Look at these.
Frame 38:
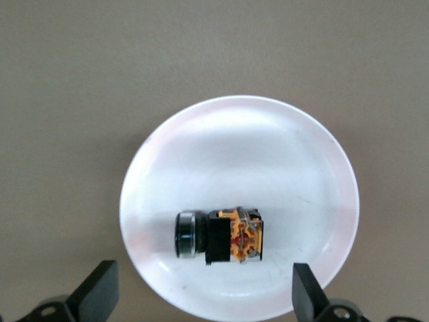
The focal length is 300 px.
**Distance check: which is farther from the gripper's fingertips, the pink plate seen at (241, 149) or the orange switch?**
pink plate

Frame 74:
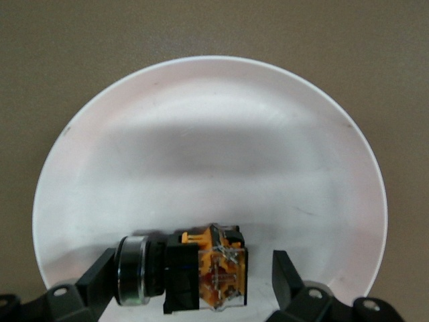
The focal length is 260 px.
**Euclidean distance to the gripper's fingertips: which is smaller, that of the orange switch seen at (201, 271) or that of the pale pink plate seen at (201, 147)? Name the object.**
orange switch

